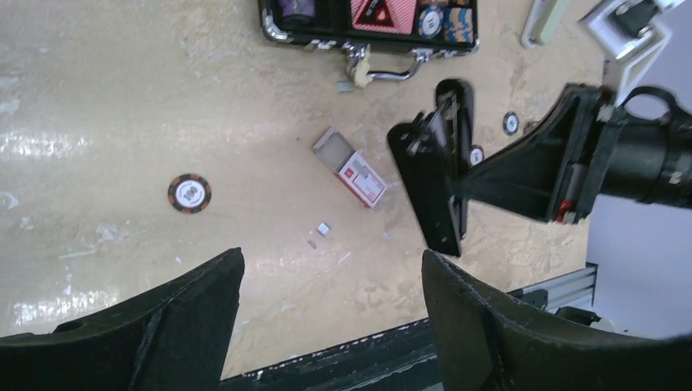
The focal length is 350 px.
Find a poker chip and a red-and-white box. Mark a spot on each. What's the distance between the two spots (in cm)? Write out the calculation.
Poker chip: pixel (188, 189), depth ≈ 34.5 cm
Red-and-white box: pixel (337, 154), depth ≈ 41.9 cm
Gap across the image ≈ 15.0 cm
Depth gap = 41.9 − 34.5 = 7.4 cm
Total distance = √(gap across the image² + depth gap²) = √(15.0² + 7.4²) = 16.7 cm
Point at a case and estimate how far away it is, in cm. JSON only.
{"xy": [330, 32], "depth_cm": 36.2}
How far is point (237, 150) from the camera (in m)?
0.367
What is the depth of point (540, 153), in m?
0.262
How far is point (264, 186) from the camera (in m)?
0.386
